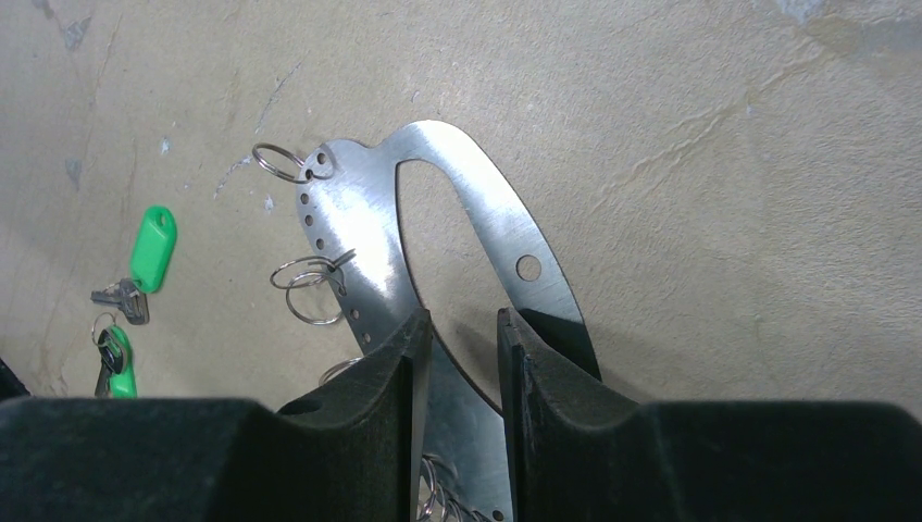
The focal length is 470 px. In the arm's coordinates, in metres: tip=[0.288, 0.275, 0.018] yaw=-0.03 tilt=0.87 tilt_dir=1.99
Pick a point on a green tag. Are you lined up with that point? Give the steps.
Green tag: at (154, 241)
Going straight down, the gripper lands at: (477, 311)
Error right in the picture ≈ -0.172 m
Error up in the picture ≈ 0.018 m
Picture right, in the arm's axes = (cos(yaw), sin(yaw)) = (cos(-0.03), sin(-0.03)) = (1.000, -0.030)
Picture up, in the arm's axes = (-sin(yaw), cos(yaw)) = (0.030, 1.000)
Move = error right × picture right + error up × picture up = -0.172 × (1.000, -0.030) + 0.018 × (0.030, 1.000) = (-0.171, 0.023) m
New position = tip + move = (0.288, 0.275) + (-0.171, 0.023) = (0.117, 0.298) m
Distance to move = √((-0.171)² + 0.023²) = 0.173 m
Lined up (within 0.02 m)? 0.173 ≥ 0.02, so no
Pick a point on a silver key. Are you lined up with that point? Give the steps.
Silver key: at (120, 296)
Going straight down, the gripper lands at: (477, 311)
Error right in the picture ≈ -0.211 m
Error up in the picture ≈ -0.013 m, after correcting for the viewing angle (in raw pixels, the point is above the landing spot)
Picture right, in the arm's axes = (cos(yaw), sin(yaw)) = (cos(-0.03), sin(-0.03)) = (1.000, -0.030)
Picture up, in the arm's axes = (-sin(yaw), cos(yaw)) = (0.030, 1.000)
Move = error right × picture right + error up × picture up = -0.211 × (1.000, -0.030) + (-0.013) × (0.030, 1.000) = (-0.211, -0.007) m
New position = tip + move = (0.288, 0.275) + (-0.211, -0.007) = (0.077, 0.268) m
Distance to move = √((-0.211)² + (-0.007)²) = 0.211 m
Lined up (within 0.02 m)? 0.211 ≥ 0.02, so no
